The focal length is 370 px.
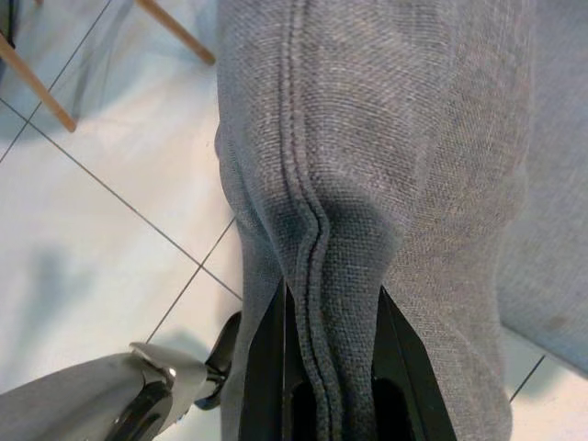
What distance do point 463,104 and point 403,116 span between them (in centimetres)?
5.4

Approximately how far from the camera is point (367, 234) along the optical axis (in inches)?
2.68

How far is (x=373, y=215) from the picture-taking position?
0.225 feet

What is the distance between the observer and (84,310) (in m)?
0.836

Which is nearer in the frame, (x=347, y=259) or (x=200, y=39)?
(x=347, y=259)

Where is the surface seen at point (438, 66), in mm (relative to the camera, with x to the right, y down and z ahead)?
(32, -33, 82)

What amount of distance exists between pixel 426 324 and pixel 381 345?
5.8 centimetres

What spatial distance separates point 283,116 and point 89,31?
1087mm

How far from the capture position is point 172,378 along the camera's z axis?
410mm

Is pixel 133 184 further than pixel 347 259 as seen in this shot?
Yes

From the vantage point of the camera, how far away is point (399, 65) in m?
0.075

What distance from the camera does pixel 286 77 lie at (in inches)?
2.69

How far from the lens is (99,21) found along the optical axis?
36.33 inches

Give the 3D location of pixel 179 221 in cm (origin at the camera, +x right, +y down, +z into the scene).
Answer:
(-24.0, 1.0, 80.3)

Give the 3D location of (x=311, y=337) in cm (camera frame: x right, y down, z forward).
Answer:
(0.4, 2.1, 6.6)

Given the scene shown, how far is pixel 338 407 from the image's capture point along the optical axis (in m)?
0.064

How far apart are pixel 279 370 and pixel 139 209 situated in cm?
84.1

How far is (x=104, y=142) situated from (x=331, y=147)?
0.944m

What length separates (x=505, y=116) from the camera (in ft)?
0.403

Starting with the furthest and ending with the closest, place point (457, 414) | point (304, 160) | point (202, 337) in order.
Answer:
1. point (202, 337)
2. point (457, 414)
3. point (304, 160)

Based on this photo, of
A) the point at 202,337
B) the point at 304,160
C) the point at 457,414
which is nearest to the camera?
the point at 304,160
